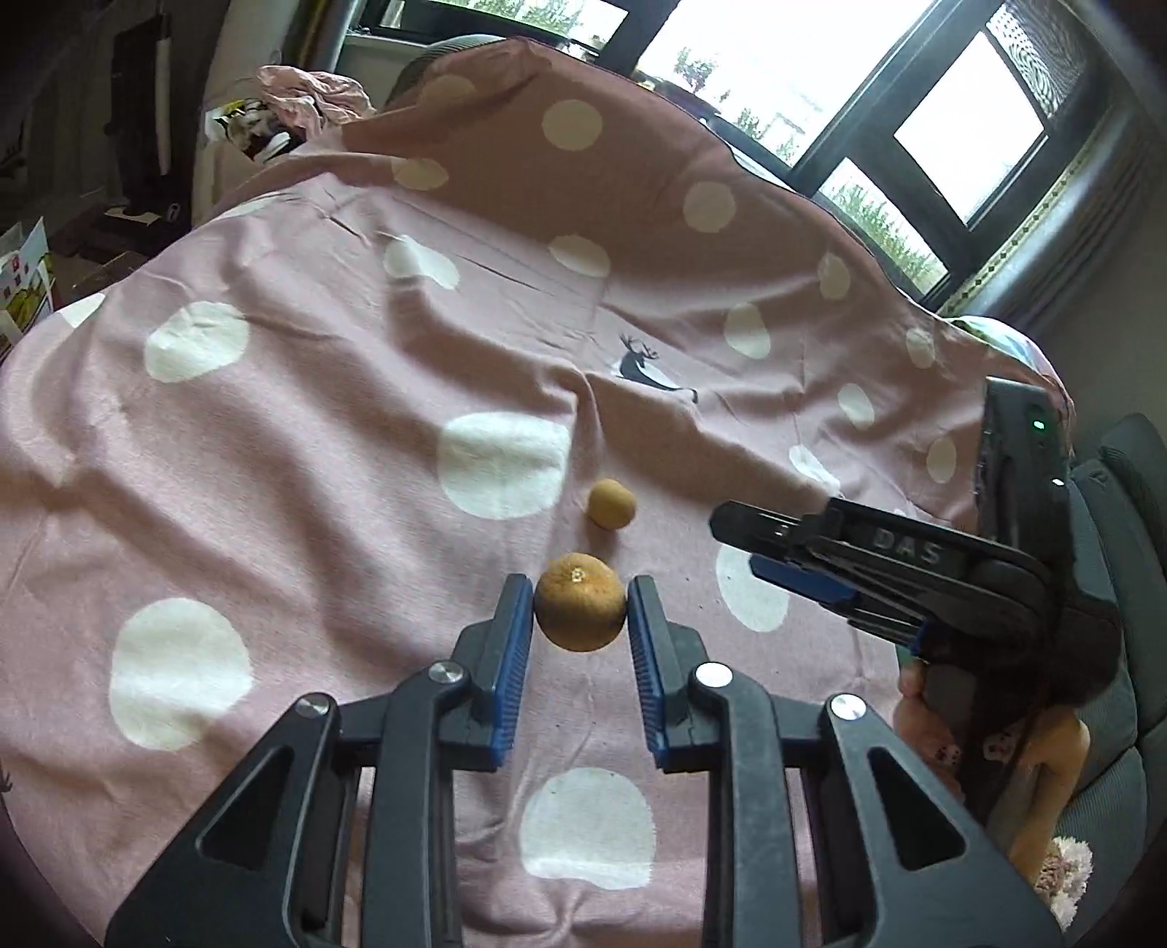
the pink spotted sheet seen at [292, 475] or the smaller orange nearer camera	The pink spotted sheet.
width of the smaller orange	3 cm.
